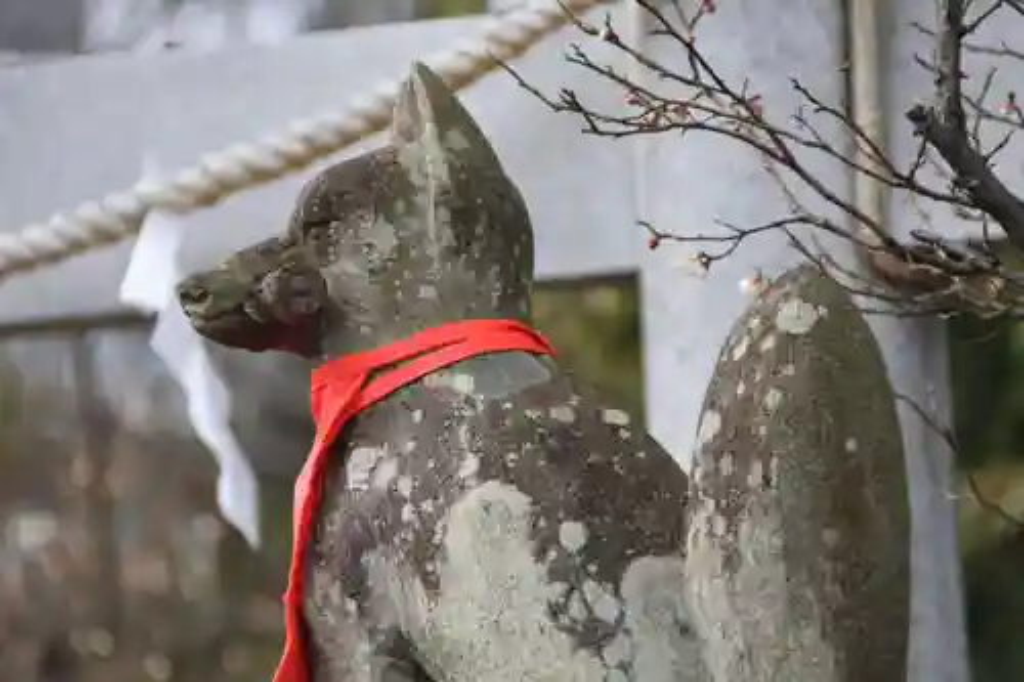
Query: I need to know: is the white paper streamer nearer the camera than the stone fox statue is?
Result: no
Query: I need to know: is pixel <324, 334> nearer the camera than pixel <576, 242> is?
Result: yes
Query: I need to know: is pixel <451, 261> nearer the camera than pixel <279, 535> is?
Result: yes
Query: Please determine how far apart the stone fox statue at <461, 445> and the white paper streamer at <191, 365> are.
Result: ~0.83 m
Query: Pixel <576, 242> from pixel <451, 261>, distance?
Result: ~1.34 m
